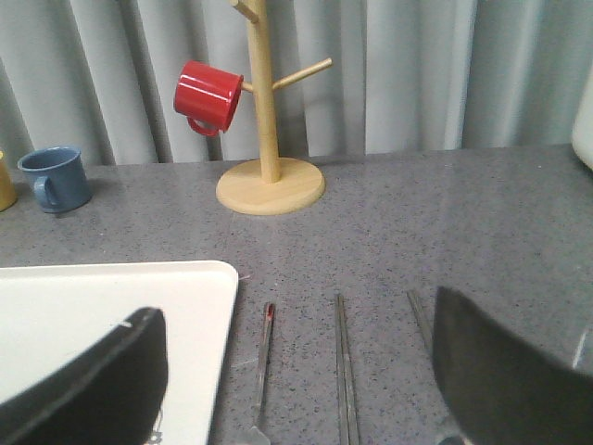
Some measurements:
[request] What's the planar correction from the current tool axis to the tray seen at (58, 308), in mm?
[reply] Left: 229 millimeters / down: 169 millimeters.
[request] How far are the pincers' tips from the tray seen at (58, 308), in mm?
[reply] ~399 millimeters.
